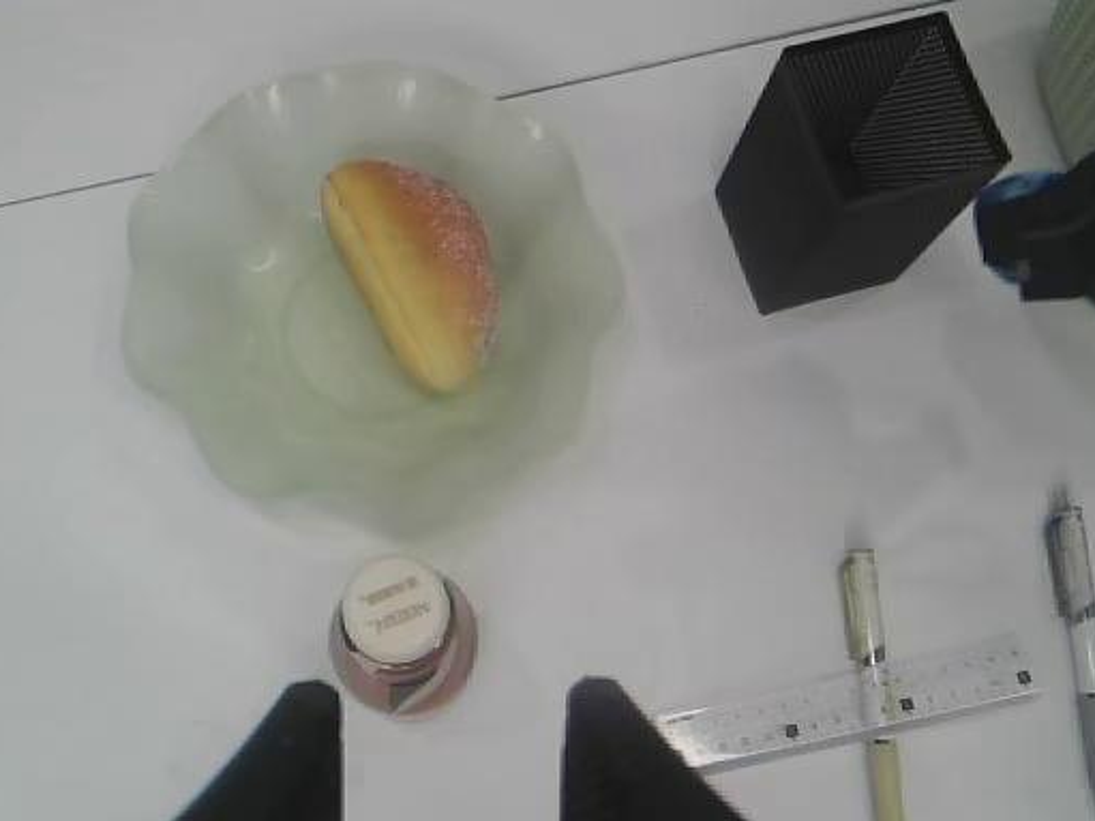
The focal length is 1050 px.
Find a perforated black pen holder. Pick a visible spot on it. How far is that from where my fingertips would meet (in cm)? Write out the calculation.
Where the fingertips would meet: at (455, 755), depth ≈ 12.0 cm
Perforated black pen holder: at (873, 138), depth ≈ 50.6 cm
Forward = object depth - fingertip depth = 50.6 - 12.0 = 38.6 cm
Right of the fingertips ≈ 20.6 cm
Down from the fingertips ≈ -19.4 cm
Straight-line distance = sqrt(forward^2 + right^2 + down^2) = sqrt(38.6^2 + 20.6^2 + (-19.4)^2) = 47.9 cm
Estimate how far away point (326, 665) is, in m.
0.47
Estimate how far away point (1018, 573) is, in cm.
48.3
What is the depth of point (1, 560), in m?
0.49
